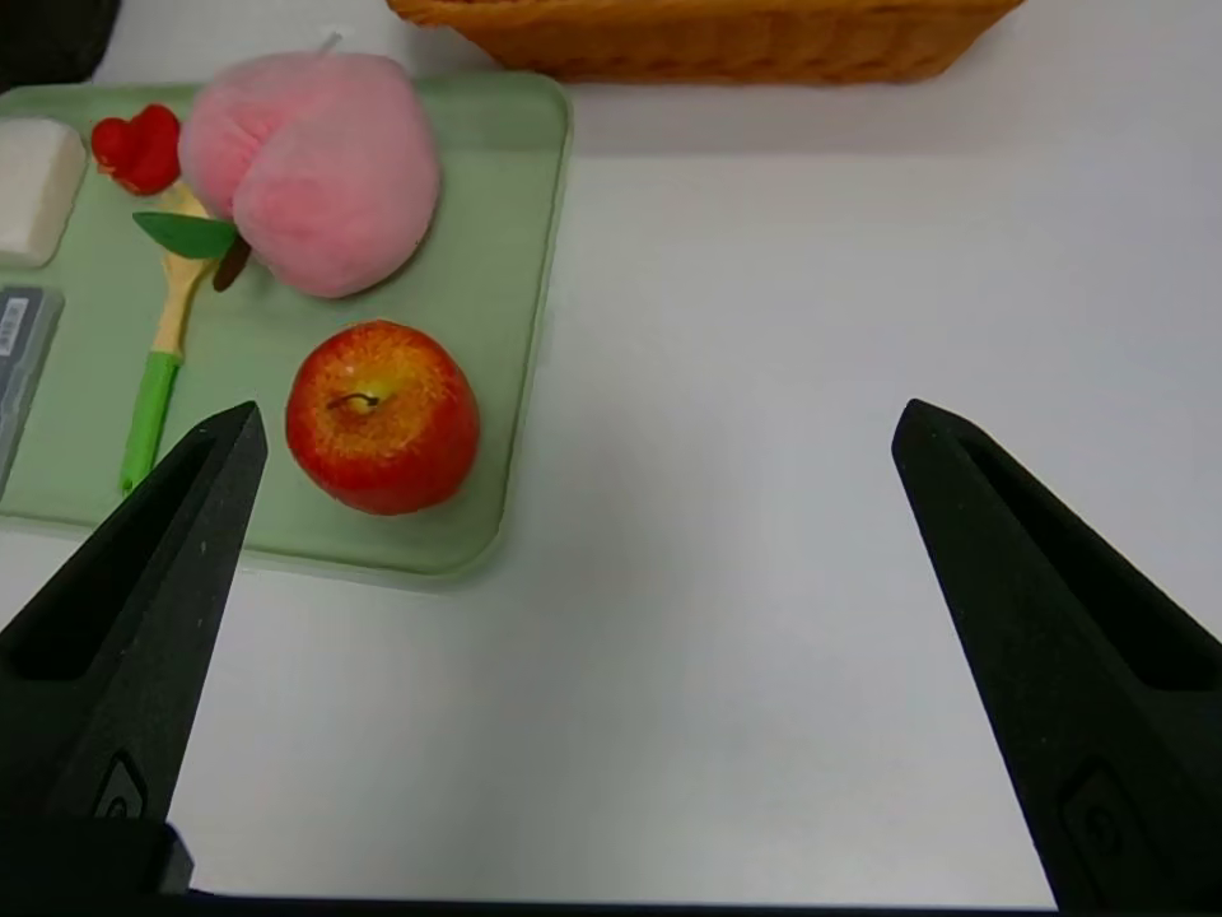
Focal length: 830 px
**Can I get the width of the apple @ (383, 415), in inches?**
3.1in

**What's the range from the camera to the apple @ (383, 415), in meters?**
0.318m

